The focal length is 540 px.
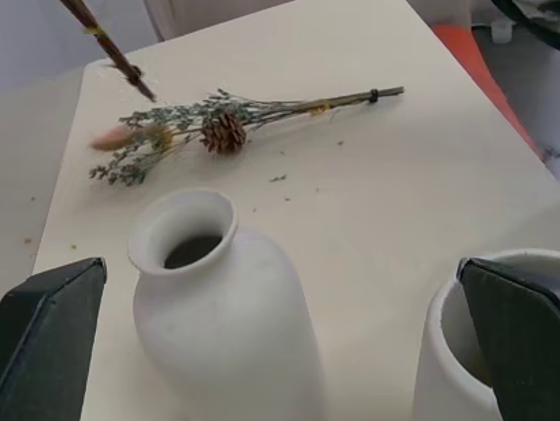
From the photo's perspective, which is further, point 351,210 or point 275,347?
point 351,210

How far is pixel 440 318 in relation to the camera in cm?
15.4

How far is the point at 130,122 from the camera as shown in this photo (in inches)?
21.45

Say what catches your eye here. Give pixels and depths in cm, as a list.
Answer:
- grey-green bouquet [229,129]: 46.8 cm

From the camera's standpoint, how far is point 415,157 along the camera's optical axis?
0.402m

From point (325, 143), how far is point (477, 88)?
0.125 metres

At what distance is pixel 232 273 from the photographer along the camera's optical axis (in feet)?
0.693

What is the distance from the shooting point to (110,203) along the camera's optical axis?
1.504ft

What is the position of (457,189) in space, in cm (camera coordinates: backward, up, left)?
(-36.6, 1.3, -11.6)

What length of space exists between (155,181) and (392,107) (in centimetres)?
20.8

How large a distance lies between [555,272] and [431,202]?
8.44 inches

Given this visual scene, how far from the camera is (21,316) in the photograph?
0.232 feet

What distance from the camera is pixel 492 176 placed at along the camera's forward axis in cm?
36.7

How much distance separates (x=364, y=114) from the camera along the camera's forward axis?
0.457 metres

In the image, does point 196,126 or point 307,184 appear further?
point 196,126

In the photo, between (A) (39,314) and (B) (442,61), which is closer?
(A) (39,314)

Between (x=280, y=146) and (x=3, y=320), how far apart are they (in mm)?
395

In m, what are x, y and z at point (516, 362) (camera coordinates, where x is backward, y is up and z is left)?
(-0.088, -0.024, -0.038)
